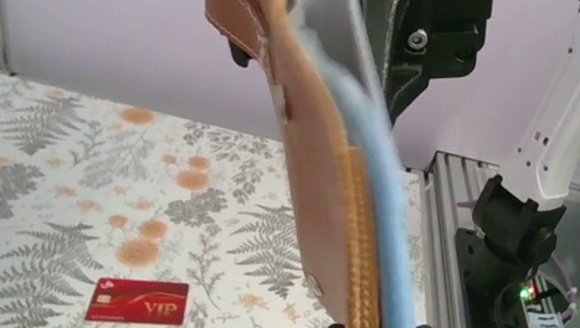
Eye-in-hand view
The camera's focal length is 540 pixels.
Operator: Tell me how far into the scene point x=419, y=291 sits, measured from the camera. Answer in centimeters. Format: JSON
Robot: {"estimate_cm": 60.6}
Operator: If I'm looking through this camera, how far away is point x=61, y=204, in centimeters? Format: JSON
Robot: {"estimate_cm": 64.1}
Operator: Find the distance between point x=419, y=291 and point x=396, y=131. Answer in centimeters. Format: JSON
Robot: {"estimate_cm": 34.4}
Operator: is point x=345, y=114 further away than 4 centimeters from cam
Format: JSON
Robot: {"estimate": true}
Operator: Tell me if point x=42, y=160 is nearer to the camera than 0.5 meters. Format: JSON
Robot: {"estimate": false}
